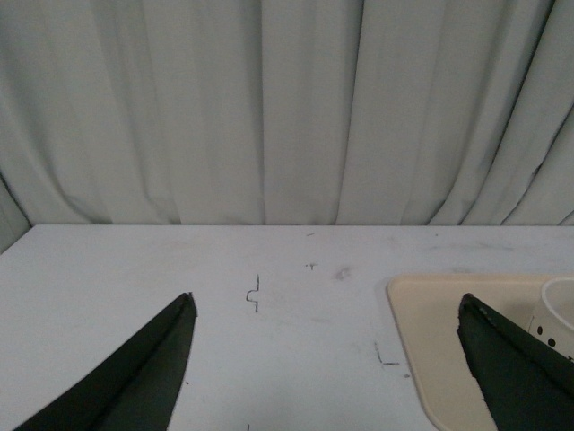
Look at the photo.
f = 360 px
the spot at (330, 239) depth (from camera) (centimetres) = 59
the spot at (465, 343) depth (from camera) (centimetres) = 10
the spot at (297, 269) depth (from camera) (centimetres) = 52
the spot at (201, 402) depth (from camera) (centimetres) = 34
the spot at (515, 249) depth (from camera) (centimetres) = 57
